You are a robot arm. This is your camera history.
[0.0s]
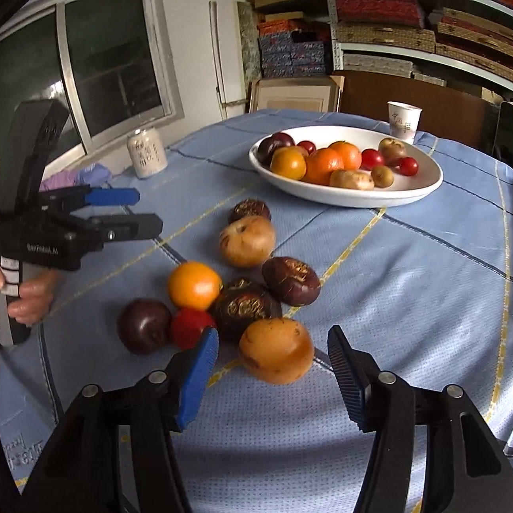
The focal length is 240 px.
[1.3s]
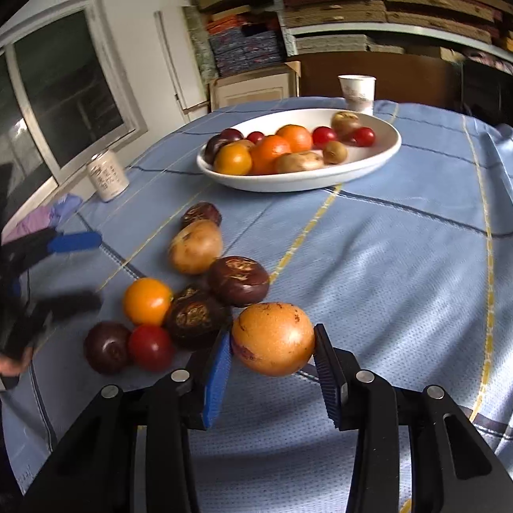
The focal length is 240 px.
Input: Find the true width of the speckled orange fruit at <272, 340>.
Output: Approx. 0.039m
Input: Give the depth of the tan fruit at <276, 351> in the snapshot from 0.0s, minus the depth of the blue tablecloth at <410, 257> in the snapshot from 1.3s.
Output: -0.046m
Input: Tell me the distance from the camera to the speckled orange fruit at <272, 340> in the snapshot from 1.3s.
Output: Approx. 0.101m
